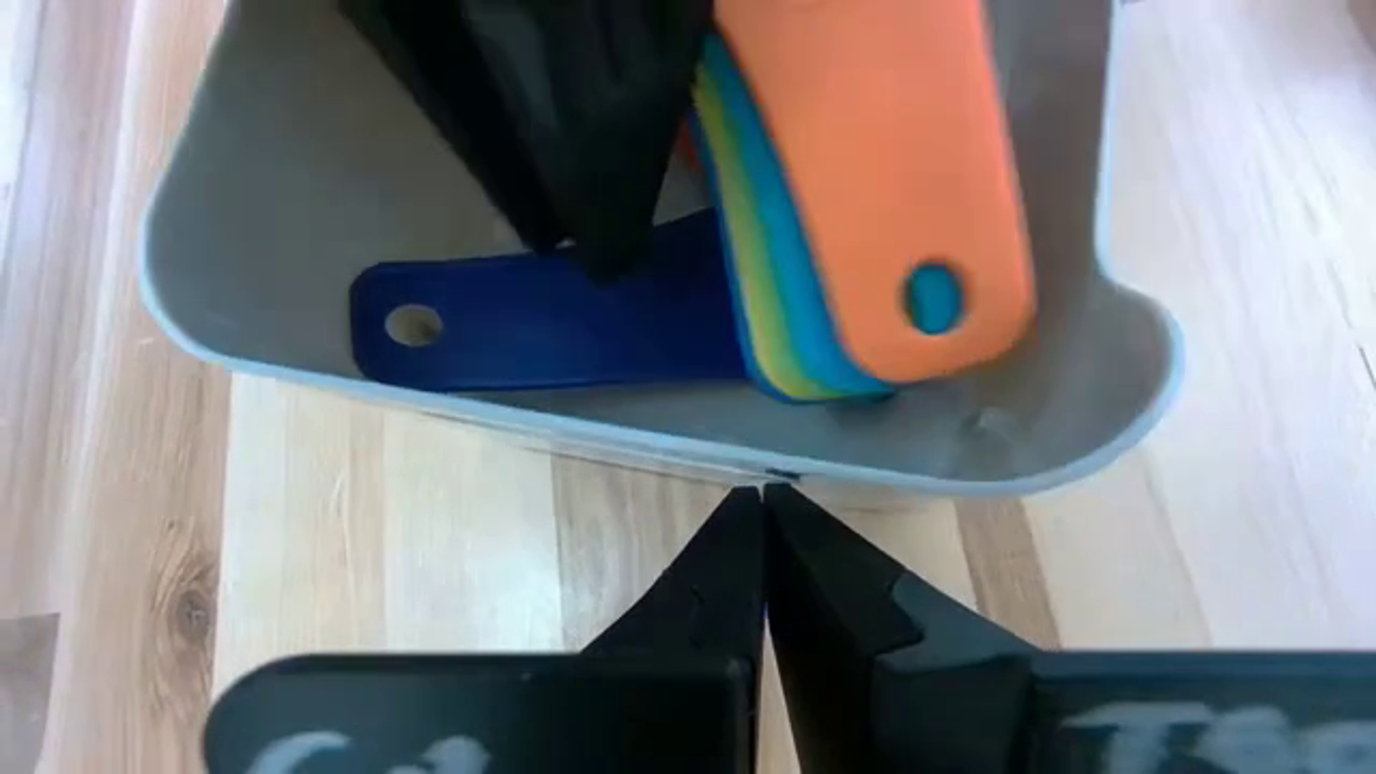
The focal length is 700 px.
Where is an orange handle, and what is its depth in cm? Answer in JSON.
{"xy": [871, 78], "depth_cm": 8.5}
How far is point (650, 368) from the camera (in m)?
0.138
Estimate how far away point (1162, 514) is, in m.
0.146
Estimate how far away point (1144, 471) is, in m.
0.148
